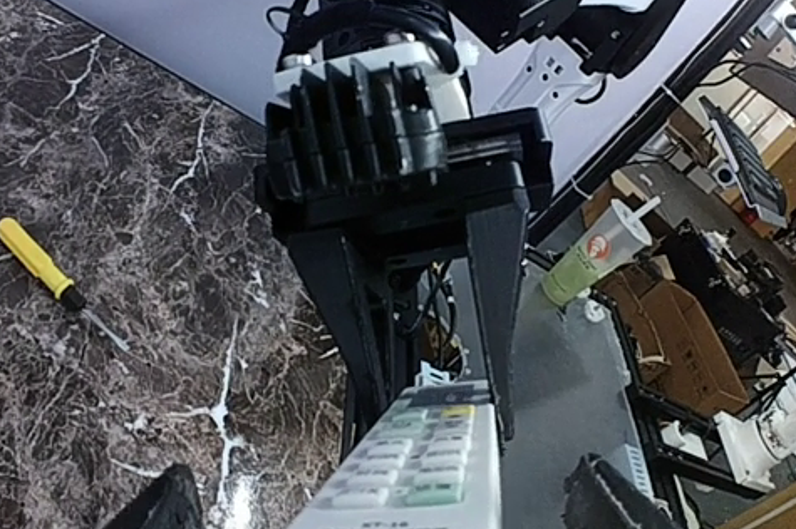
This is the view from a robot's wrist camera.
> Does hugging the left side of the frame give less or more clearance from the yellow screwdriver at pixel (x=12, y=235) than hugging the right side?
less
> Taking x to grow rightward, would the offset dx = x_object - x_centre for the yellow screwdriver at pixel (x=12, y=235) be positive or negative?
negative
